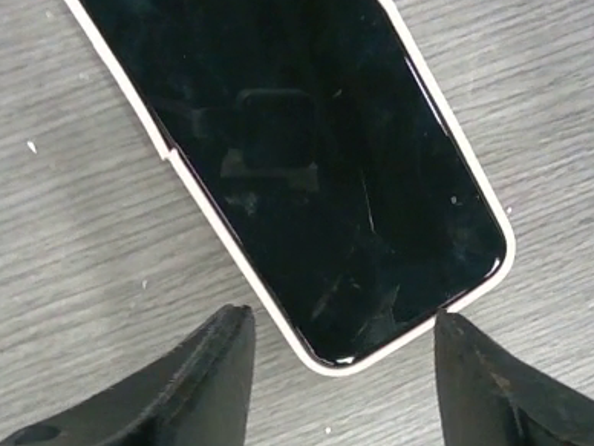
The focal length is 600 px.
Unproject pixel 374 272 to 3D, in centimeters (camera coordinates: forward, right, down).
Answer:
(17.7, 2.3, 1.5)

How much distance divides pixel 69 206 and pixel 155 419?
11.4cm

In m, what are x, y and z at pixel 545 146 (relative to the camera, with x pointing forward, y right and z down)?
(0.186, 0.079, -0.024)

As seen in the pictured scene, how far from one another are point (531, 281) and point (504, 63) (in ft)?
0.231

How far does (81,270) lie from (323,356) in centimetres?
7.6

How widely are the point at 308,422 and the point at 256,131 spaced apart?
0.094m

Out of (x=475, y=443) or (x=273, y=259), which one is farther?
(x=273, y=259)

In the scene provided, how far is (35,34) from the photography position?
0.569 feet

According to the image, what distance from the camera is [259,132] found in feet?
0.558

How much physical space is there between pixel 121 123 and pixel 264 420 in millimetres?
101

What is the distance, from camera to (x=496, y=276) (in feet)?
0.585

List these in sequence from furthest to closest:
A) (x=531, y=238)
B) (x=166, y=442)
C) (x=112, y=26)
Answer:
(x=531, y=238), (x=112, y=26), (x=166, y=442)

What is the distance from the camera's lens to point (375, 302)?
7.03 inches

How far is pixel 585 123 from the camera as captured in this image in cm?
18.5

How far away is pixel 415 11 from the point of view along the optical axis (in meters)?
0.178

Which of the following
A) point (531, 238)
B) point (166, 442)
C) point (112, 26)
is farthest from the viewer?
point (531, 238)

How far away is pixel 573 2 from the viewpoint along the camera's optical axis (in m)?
0.180

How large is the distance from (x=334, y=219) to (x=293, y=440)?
0.076 meters

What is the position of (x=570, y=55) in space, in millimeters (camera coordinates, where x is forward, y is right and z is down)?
(182, 85, -52)

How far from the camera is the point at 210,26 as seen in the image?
16.6 centimetres

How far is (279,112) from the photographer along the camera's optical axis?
17.0cm

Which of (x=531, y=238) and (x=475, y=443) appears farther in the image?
(x=531, y=238)

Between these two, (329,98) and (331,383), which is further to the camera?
(331,383)
